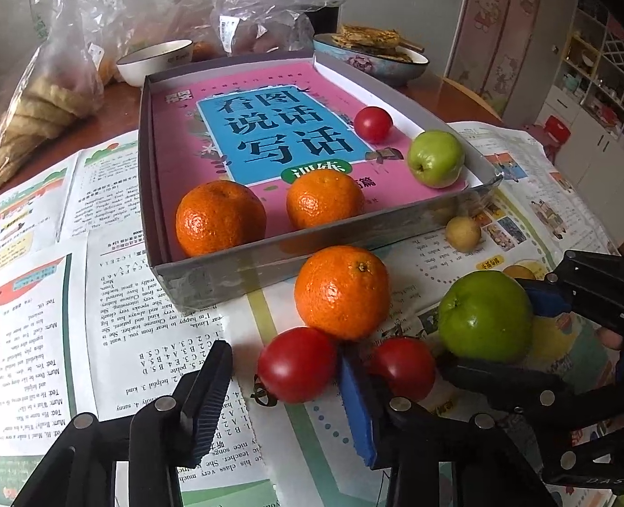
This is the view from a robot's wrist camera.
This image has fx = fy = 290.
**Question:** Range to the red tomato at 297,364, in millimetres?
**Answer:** 96

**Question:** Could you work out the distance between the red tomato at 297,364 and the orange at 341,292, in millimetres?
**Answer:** 31

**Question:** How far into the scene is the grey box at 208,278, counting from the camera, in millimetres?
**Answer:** 114

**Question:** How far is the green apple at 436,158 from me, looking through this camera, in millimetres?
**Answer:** 167

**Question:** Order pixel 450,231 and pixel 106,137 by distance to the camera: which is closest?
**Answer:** pixel 450,231

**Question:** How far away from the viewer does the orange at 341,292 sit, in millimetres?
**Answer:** 105

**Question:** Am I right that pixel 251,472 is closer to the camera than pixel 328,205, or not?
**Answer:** yep

